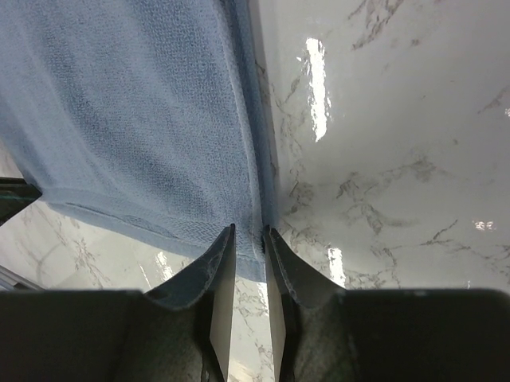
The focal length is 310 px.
<question>In this image, how far are the gripper's fingertips from the towel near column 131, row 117? Reply in plain English.</question>
<answer>9.0 cm, roughly.</answer>
